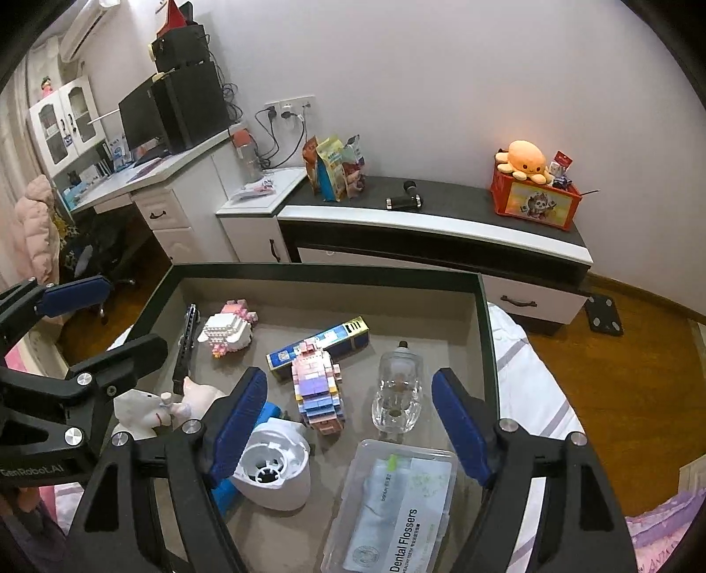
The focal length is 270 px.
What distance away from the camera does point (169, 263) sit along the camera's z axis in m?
1.570

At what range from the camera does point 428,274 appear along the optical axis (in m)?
0.188

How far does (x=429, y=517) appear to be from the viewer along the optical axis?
10.3 centimetres

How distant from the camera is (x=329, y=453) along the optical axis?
0.527 ft

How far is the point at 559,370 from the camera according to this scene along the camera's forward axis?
809 millimetres

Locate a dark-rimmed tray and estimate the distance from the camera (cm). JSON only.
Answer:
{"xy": [483, 318], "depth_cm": 15.9}

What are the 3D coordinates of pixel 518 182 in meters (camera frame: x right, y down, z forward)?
(0.561, -0.396, 0.704)

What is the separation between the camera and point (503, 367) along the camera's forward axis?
0.603 feet

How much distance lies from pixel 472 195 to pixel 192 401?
107.9cm

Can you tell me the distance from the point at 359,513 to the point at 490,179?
116.6cm

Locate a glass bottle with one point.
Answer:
[397, 388]

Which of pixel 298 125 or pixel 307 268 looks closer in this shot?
pixel 307 268

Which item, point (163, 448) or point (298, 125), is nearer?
point (163, 448)

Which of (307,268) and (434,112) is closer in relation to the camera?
(307,268)

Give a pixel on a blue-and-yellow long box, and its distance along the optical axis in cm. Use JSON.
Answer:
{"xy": [326, 340], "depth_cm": 19.4}

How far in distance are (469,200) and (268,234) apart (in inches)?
31.06

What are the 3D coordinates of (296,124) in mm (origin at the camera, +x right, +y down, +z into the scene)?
(-218, -761, 973)

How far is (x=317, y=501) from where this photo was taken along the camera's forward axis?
0.456ft

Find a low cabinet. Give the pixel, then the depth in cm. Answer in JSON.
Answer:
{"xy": [441, 221], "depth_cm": 81.8}

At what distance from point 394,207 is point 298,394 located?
2.741 feet

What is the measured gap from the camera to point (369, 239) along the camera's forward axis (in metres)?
0.922
